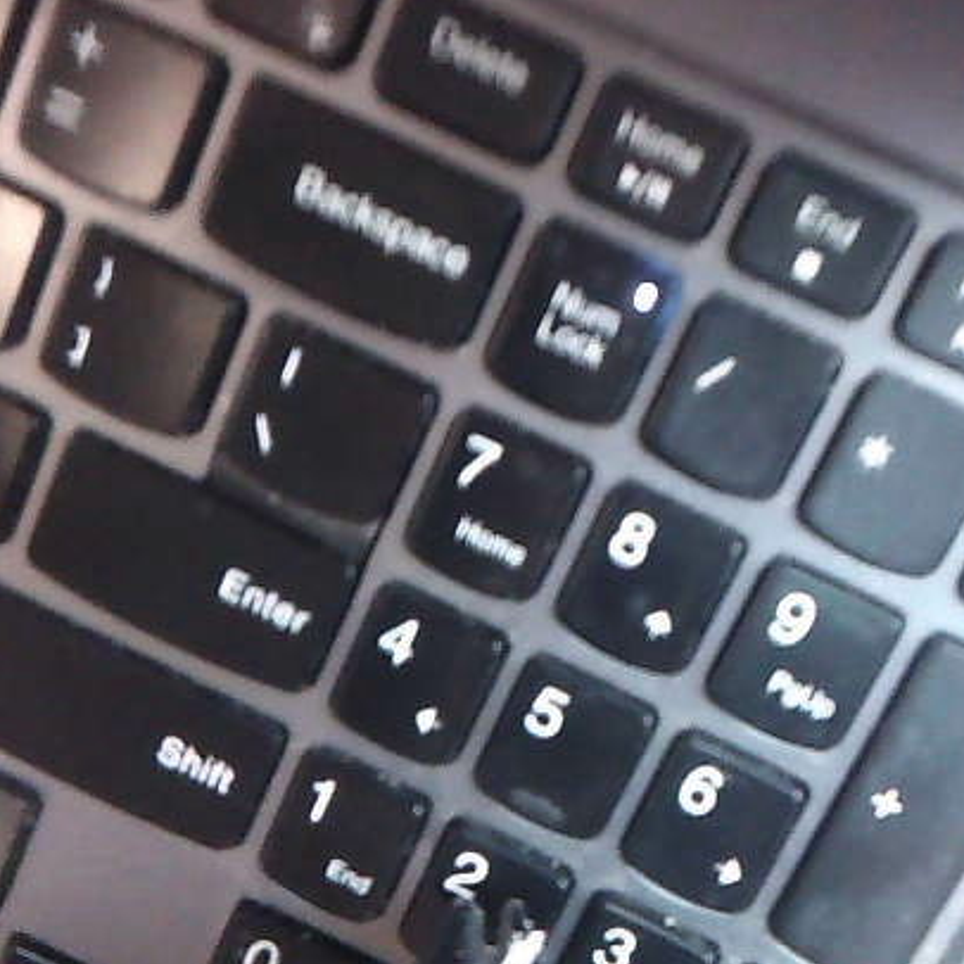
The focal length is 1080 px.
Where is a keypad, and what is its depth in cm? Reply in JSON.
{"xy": [654, 566], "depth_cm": 9.7}
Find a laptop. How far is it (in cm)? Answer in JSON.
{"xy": [597, 423], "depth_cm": 9.5}
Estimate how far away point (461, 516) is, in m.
0.10
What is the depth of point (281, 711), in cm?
10.4
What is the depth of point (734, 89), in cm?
8.9
